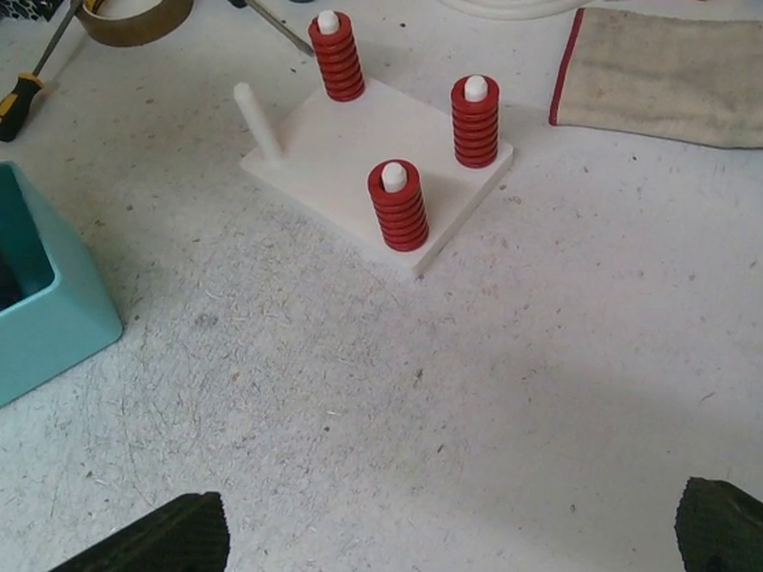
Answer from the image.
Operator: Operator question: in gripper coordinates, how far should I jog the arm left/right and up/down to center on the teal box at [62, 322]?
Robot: Left by 8.4 inches, down by 2.3 inches.
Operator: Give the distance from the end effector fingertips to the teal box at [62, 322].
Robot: About 11.5 inches.
